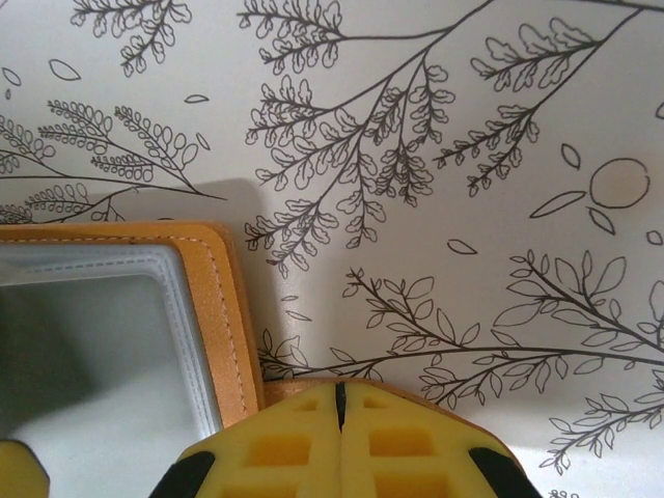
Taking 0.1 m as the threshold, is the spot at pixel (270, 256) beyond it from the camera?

no

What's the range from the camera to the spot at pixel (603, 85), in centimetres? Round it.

6 cm

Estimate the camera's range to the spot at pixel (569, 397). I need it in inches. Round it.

3 in

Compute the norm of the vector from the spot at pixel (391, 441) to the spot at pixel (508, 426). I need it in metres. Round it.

0.03 m

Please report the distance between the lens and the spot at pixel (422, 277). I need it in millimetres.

81 mm

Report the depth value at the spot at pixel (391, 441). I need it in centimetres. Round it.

7 cm

